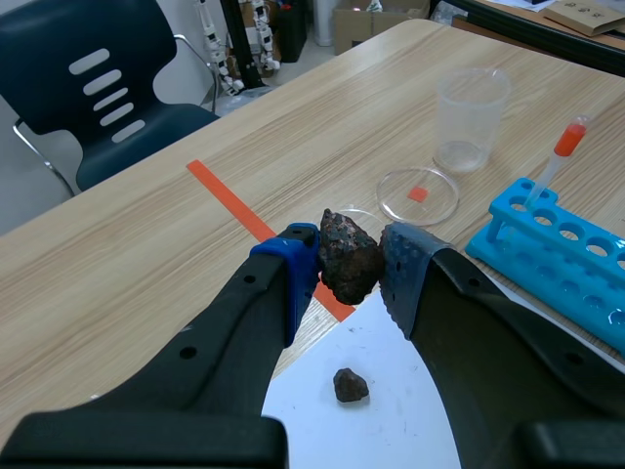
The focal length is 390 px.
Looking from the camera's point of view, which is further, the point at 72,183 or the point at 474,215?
the point at 72,183

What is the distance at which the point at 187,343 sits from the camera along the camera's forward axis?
0.079 meters

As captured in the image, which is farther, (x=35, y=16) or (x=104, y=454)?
(x=35, y=16)

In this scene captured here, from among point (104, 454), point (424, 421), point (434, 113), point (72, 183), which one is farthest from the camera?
point (72, 183)

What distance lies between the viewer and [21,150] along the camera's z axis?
3.130 feet

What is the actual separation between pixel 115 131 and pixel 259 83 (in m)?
1.058

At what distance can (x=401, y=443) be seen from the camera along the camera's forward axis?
28.6 centimetres

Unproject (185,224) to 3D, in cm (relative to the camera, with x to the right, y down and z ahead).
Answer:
(-15.7, -2.1, 46.1)

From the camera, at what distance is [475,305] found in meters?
0.091

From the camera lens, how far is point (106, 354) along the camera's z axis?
1.193ft

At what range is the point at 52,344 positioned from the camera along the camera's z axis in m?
0.377

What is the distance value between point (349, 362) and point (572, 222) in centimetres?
21.6

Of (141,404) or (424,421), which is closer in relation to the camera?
(141,404)

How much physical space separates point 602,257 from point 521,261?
79 millimetres

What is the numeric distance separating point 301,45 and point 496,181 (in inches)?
90.87

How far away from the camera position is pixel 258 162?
0.517m

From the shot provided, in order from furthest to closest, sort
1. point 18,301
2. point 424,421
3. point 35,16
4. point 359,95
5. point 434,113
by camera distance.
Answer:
point 35,16 → point 359,95 → point 434,113 → point 18,301 → point 424,421

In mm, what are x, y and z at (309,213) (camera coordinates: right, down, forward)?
(-8, -32, 447)

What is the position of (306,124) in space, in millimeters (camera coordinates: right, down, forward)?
(-14, -170, 557)

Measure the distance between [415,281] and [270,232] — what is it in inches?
12.92

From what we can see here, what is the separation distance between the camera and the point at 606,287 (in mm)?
327

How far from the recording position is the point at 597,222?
39.2 cm

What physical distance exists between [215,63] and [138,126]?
31.45 inches
